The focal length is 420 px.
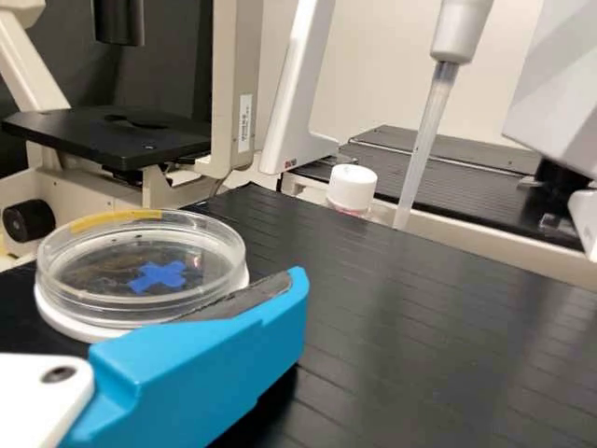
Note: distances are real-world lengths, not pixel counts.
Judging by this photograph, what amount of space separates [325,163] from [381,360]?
0.989ft

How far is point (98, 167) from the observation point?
0.405 m

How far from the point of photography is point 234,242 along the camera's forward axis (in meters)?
0.230

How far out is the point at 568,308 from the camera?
0.238 meters

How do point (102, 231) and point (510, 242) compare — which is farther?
point (510, 242)

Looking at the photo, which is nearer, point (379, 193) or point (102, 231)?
point (102, 231)

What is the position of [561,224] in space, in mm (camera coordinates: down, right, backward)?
(1, 224, -360)

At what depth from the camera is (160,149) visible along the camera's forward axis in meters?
0.342

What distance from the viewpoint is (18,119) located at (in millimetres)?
377

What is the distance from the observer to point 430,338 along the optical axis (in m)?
0.197

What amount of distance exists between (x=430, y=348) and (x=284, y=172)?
0.812 feet

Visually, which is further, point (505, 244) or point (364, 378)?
point (505, 244)

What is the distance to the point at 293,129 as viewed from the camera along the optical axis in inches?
15.30

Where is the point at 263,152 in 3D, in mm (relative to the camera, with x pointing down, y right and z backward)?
(-65, -32, -383)

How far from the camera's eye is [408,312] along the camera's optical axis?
214mm

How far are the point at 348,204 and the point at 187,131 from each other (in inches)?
6.99

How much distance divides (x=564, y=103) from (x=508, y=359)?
0.309m
